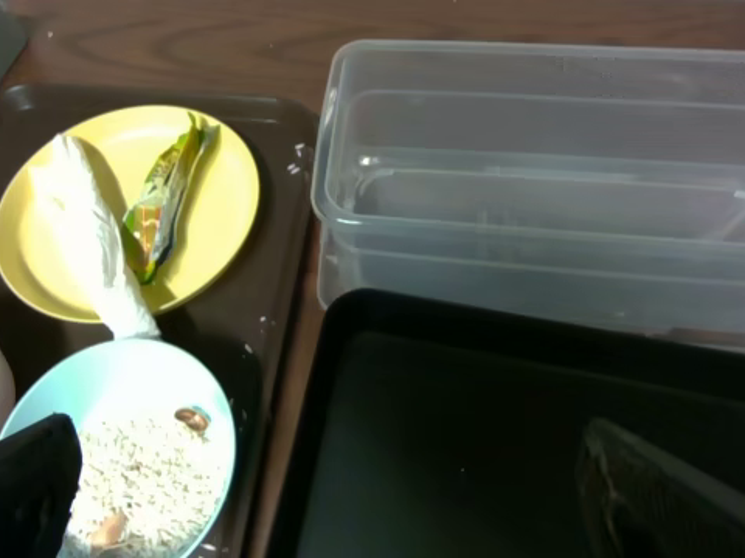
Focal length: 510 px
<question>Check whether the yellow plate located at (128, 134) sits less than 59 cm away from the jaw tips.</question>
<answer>Yes</answer>
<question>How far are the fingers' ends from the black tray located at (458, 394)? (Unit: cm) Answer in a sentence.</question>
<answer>The black tray located at (458, 394) is 21.5 cm away.</answer>
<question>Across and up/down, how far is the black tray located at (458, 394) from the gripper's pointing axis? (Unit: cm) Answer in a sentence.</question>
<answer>The sideways and vertical offset from the gripper's axis to the black tray located at (458, 394) is 7.9 cm to the right and 11.2 cm down.</answer>
